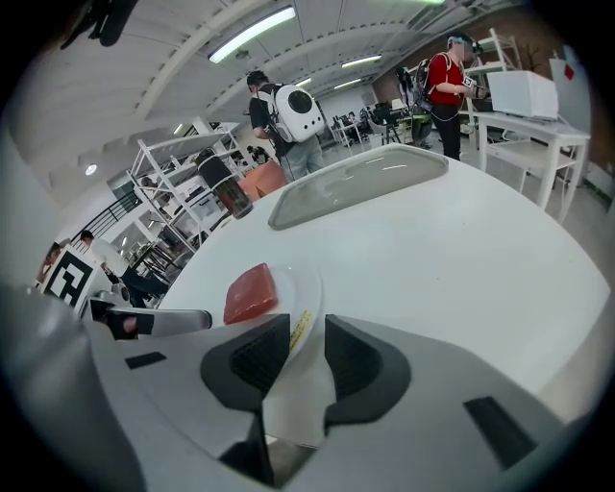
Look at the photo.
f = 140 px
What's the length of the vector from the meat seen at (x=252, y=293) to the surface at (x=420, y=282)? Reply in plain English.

A string stretched from the meat seen at (x=252, y=293) to the surface at (x=420, y=282) would measure 0.15 m.

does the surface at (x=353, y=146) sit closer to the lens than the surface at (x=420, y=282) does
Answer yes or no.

no

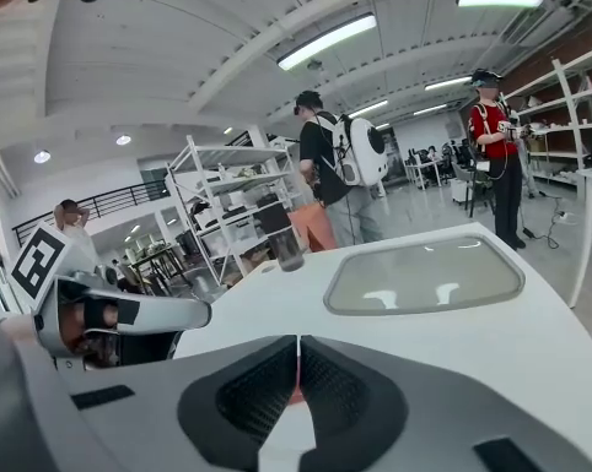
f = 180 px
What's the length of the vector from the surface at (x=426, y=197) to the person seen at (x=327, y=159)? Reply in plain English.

A string stretched from the surface at (x=426, y=197) to the person seen at (x=327, y=159) would measure 3.71 m.

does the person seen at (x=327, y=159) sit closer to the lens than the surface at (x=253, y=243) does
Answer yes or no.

yes

